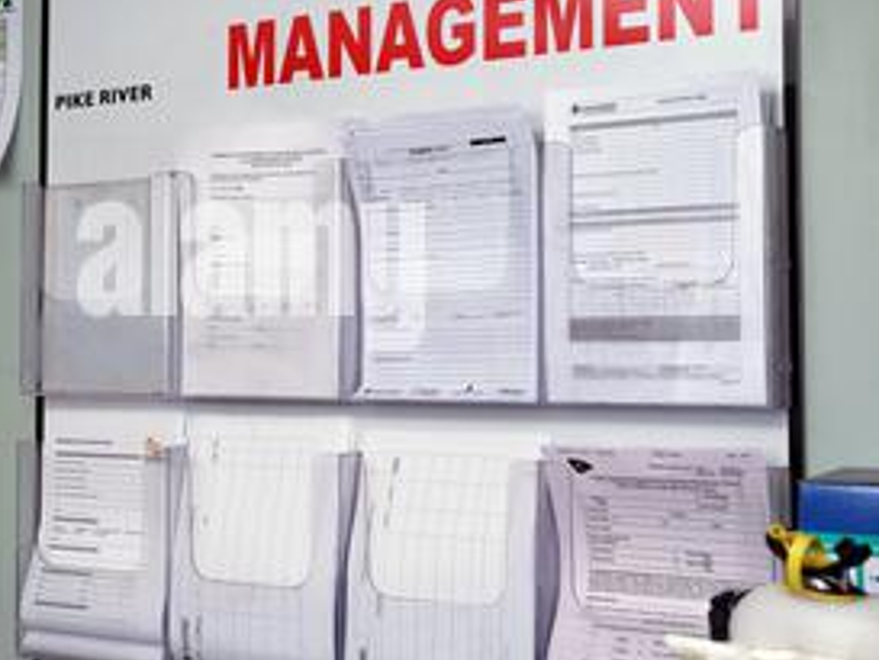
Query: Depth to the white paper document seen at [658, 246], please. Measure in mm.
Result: 1981 mm
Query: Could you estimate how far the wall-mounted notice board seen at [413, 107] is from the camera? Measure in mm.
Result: 2154 mm
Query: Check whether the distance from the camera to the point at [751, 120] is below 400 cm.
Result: yes
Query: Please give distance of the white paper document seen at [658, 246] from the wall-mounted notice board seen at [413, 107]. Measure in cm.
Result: 32.7 cm
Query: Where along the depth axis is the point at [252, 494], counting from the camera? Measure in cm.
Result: 219.5 cm
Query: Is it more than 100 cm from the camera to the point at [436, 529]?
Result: yes
